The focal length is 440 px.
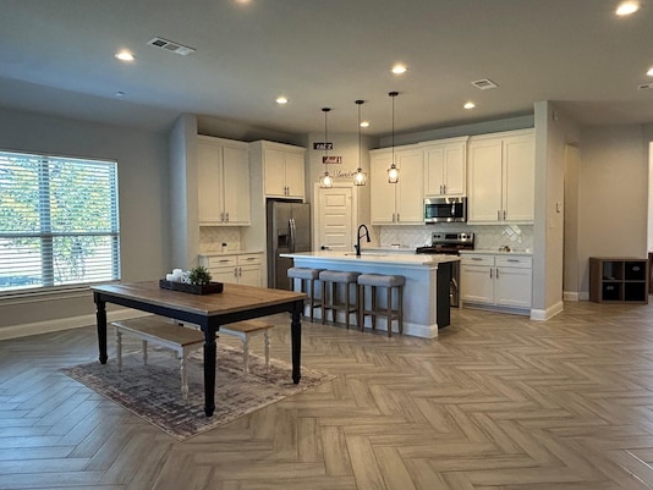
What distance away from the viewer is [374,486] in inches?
87.0

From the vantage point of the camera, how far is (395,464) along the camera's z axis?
94.7 inches

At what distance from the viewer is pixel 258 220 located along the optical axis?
276 inches

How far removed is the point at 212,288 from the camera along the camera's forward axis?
3.56 metres

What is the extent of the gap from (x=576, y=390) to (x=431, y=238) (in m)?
4.26

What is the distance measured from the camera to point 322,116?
21.0 ft

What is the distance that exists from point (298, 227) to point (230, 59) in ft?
11.4

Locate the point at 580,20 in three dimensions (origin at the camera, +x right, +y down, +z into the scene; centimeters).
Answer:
(189, -167, 331)

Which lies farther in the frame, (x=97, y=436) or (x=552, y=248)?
(x=552, y=248)

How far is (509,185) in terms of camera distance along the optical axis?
6.34 meters

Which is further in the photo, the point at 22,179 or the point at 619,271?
the point at 619,271

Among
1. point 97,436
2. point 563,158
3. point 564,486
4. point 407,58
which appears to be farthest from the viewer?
point 563,158

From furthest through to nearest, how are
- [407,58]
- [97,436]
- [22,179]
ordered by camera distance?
[22,179] → [407,58] → [97,436]

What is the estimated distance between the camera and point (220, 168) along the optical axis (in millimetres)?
6652

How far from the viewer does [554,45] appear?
12.5 ft

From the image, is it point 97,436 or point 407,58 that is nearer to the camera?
point 97,436

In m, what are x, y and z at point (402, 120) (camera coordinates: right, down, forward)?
(1.15, -1.87, 6.67)

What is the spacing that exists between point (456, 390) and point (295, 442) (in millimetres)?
1442

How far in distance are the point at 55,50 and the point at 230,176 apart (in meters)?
3.15

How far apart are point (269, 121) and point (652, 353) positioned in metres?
5.51

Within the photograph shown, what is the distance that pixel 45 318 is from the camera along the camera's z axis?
5.42 meters

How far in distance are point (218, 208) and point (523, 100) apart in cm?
445

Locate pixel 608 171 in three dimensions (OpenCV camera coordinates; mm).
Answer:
(4623, -1204, 7292)
